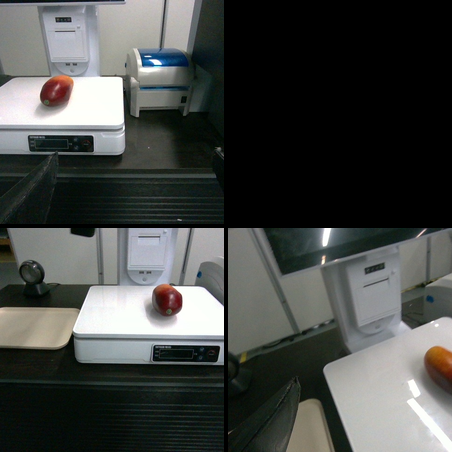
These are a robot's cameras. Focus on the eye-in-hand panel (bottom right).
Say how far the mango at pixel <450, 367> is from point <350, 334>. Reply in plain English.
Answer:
Straight line: 10.9 inches.
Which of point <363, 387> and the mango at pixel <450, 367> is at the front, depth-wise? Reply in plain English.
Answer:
Closer: the mango at pixel <450, 367>
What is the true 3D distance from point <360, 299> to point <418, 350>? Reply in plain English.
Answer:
Approximately 6.9 inches.
